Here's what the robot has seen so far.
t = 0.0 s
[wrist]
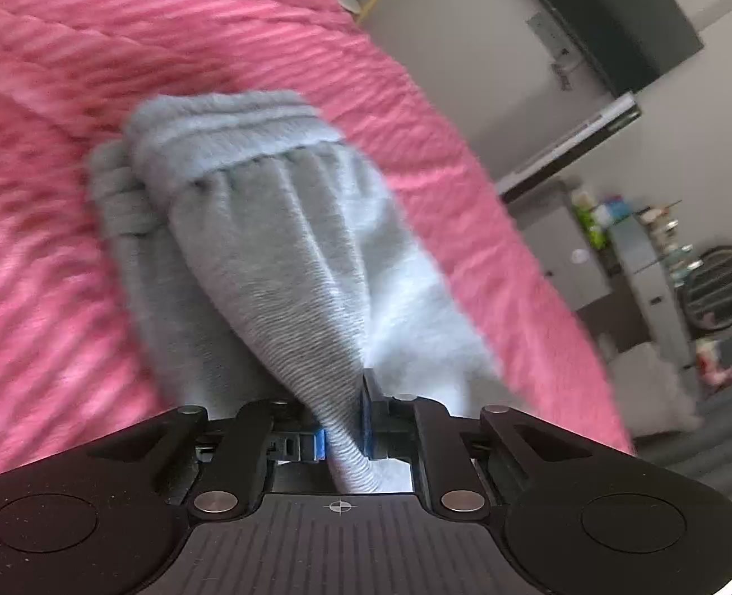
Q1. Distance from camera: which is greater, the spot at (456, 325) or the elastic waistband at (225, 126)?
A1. The spot at (456, 325)

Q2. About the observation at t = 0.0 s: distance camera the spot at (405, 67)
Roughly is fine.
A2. 185 cm

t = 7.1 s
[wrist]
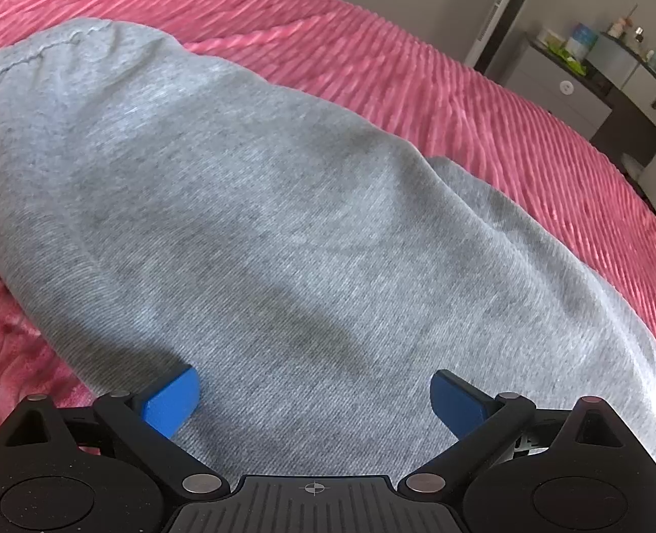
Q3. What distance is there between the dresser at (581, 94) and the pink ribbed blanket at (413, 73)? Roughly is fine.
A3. 123 cm

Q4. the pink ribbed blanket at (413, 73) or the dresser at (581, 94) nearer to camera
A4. The pink ribbed blanket

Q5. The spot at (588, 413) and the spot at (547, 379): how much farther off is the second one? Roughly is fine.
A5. 13 cm

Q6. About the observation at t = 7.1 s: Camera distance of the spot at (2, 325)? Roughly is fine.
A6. 12 cm

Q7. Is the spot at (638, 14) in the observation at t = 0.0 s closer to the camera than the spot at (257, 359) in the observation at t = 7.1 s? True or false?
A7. False

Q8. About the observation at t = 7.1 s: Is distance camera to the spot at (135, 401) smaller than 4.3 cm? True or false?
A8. False

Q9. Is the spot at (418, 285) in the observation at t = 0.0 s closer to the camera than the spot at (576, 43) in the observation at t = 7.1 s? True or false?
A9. True

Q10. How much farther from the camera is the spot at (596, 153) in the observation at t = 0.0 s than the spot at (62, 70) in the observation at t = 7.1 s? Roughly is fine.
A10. 146 cm

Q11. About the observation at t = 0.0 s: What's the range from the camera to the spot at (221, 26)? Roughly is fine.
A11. 29 cm

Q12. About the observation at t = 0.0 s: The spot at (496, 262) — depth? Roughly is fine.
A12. 48 cm

